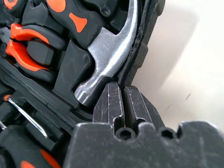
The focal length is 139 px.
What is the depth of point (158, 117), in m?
0.06
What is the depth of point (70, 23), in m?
0.12
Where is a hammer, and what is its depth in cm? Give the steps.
Pixel: (110, 59)
Opposite edges: (75, 97), (137, 10)
Span in pixels = sqrt((137 - 75)^2 + (97 - 10)^2) = 107 px
True span ≈ 8.6 cm
Distance = focal length * true span / span in pixels = 139 * 8.6 / 107 = 11.2 cm
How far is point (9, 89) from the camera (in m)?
0.17
